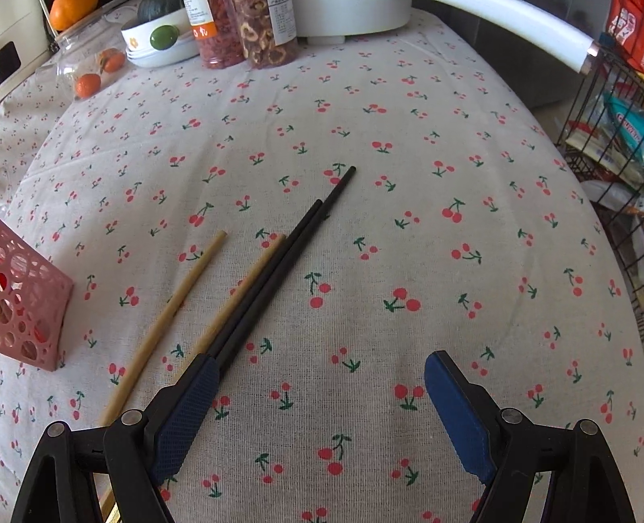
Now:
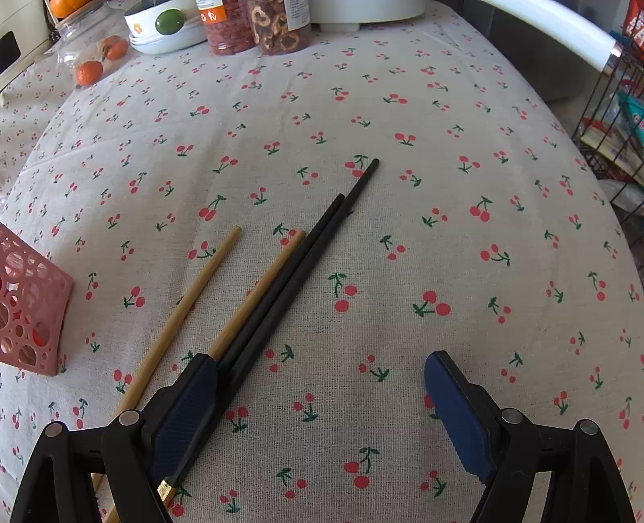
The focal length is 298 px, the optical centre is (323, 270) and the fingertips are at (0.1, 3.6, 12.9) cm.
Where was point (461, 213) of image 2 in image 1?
[433, 215]
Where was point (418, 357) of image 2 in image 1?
[388, 350]
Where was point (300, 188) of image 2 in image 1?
[281, 196]
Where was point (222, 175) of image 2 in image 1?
[211, 184]
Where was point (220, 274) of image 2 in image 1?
[207, 275]
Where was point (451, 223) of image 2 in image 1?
[423, 224]
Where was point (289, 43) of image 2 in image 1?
[276, 57]
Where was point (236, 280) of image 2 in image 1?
[221, 279]
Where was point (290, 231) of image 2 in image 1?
[270, 235]
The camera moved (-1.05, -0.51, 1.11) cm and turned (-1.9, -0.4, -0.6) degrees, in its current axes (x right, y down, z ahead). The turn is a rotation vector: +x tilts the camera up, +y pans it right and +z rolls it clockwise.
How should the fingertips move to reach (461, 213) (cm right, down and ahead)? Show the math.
Same point in image 1: (433, 215)
Lens distortion: too large to triangulate
Depth by eye ≈ 14.5 cm
Right of the camera ≈ 7.4 cm
Down from the camera ≈ -3.1 cm
Offset = (right, down, depth) − fingertips = (7.4, -3.1, 14.5) − (0.1, 3.6, 12.9) = (7.3, -6.7, 1.6) cm
Between the fingers? no
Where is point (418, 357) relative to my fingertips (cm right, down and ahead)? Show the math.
Same point in image 1: (388, 350)
Lens distortion: too large to triangulate
Depth by eye ≈ 11.7 cm
Right of the camera ≈ 4.0 cm
Down from the camera ≈ 3.7 cm
Offset = (right, down, depth) − fingertips = (4.0, 3.7, 11.7) − (0.1, 3.6, 12.9) = (3.9, 0.1, -1.2) cm
Between the fingers? maybe
